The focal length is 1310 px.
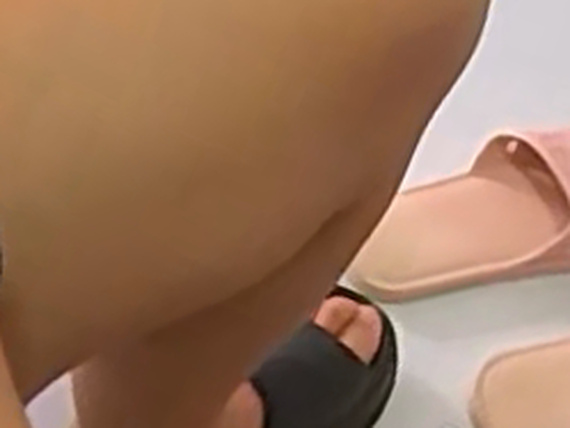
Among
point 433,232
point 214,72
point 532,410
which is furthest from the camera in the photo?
point 433,232

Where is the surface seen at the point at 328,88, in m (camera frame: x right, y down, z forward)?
(0.010, -0.030, 0.318)

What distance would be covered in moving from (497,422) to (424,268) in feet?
0.36

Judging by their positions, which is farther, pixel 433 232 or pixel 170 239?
pixel 433 232

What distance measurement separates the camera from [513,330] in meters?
0.84

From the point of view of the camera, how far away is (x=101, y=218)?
33.5 centimetres

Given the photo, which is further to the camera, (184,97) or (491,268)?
(491,268)

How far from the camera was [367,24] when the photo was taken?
0.31 meters

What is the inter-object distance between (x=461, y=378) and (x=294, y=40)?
511 millimetres

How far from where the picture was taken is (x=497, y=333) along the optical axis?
2.740ft

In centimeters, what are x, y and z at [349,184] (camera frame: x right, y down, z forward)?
(1.7, -0.8, 35.1)

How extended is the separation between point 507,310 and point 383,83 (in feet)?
1.83

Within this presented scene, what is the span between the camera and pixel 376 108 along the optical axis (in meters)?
0.33

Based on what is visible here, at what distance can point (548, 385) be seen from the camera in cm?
78.2

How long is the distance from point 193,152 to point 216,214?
2.2 centimetres

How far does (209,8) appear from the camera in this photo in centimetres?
30.9

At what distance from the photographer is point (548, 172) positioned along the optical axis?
2.834 feet

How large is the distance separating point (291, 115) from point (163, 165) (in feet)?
0.11

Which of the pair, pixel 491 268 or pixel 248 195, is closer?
pixel 248 195

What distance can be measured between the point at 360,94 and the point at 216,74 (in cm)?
3.6

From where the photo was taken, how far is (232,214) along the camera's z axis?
34.1cm

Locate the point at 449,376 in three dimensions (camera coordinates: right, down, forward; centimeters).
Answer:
(9.9, 9.8, 79.4)

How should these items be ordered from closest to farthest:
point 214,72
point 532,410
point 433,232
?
point 214,72 → point 532,410 → point 433,232
